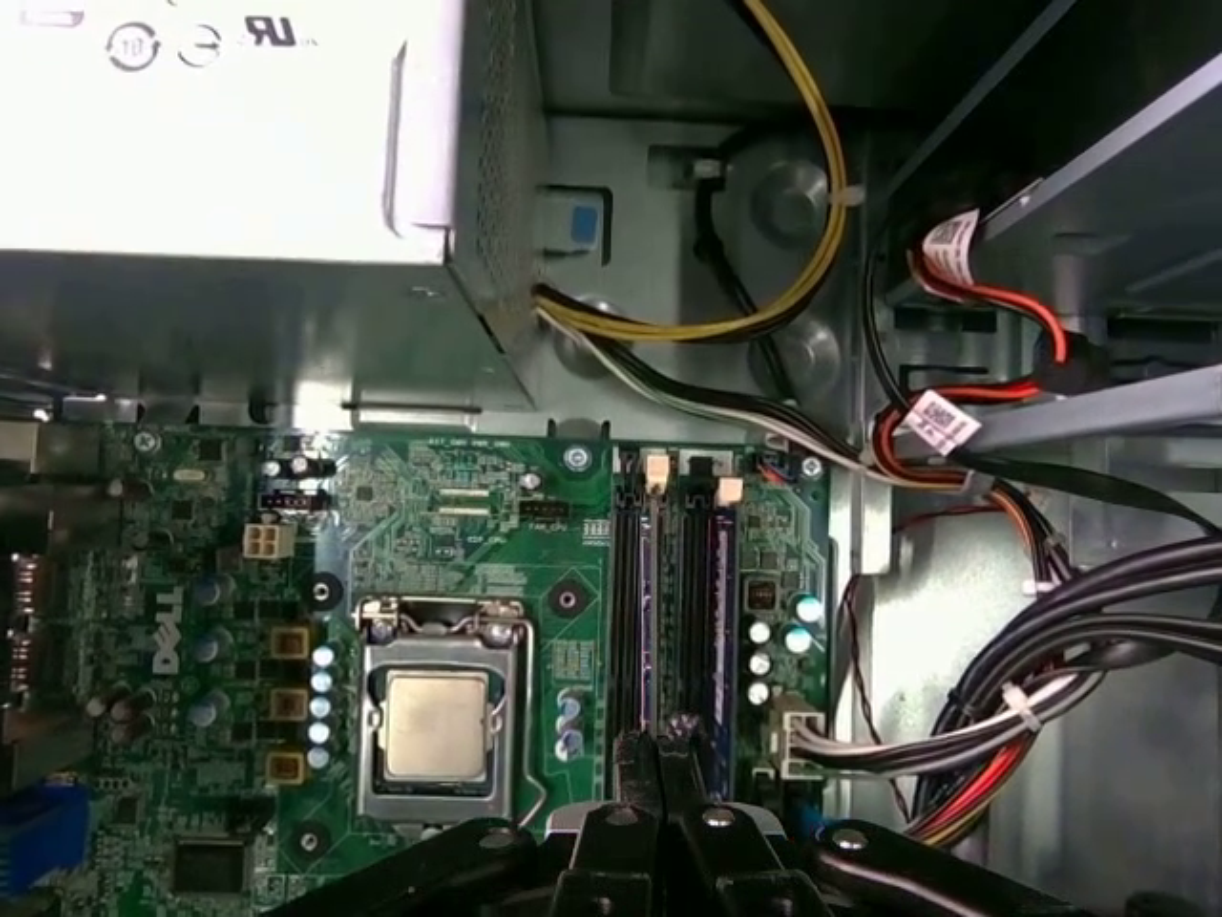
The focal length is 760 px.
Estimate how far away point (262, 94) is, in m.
0.093
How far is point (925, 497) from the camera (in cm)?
24.8
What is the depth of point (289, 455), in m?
0.232
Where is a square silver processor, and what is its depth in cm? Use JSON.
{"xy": [434, 711], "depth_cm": 22.3}
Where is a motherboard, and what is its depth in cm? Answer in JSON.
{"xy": [333, 648], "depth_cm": 22.7}
